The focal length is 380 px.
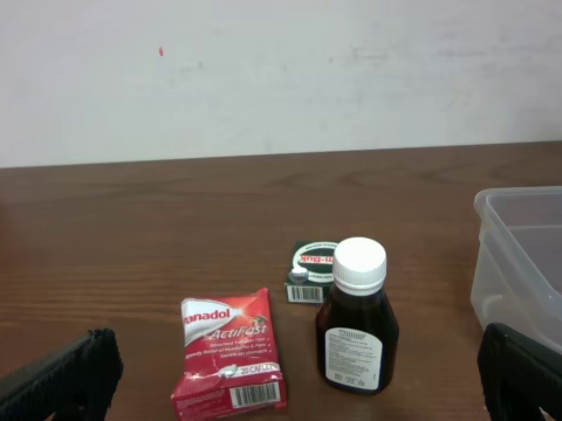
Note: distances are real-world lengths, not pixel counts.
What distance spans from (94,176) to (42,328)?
12.70 inches

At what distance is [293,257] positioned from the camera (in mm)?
348

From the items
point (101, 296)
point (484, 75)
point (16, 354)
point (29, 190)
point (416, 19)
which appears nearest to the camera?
point (16, 354)

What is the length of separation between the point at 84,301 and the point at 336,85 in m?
0.429

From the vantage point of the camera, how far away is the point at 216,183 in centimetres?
55.0

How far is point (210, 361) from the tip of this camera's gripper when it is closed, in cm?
17.0

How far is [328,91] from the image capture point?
1.856ft

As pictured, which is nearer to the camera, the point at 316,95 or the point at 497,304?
the point at 497,304

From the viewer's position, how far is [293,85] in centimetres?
56.3

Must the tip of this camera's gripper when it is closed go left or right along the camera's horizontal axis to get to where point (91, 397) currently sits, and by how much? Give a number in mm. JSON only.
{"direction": "left", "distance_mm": 44}

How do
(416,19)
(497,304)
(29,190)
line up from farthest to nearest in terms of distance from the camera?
(29,190), (416,19), (497,304)

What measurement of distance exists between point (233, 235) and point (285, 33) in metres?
0.296

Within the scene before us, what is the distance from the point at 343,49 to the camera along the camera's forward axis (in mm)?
533

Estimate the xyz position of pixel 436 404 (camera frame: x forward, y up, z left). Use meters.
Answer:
(0.247, -0.128, -0.102)

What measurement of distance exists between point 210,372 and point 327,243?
0.543 feet

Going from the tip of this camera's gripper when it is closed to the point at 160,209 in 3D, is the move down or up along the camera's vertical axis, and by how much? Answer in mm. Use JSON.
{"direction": "up", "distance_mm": 35}

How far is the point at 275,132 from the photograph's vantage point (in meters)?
0.603

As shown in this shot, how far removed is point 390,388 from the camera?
259 mm

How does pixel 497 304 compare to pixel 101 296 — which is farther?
pixel 101 296

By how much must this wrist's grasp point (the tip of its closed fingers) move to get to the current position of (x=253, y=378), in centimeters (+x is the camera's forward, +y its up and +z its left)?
(14.3, -7.2, 1.9)

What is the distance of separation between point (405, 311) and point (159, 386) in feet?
0.660

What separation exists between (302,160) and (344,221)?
0.180m

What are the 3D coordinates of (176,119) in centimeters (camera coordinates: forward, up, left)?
(59.9, 14.2, 16.4)

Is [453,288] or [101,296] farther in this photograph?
[101,296]

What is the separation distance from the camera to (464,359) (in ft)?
0.895

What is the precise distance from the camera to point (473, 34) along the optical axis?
51.4cm

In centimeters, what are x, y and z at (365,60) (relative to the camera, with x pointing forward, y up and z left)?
(53.9, 21.5, -12.1)
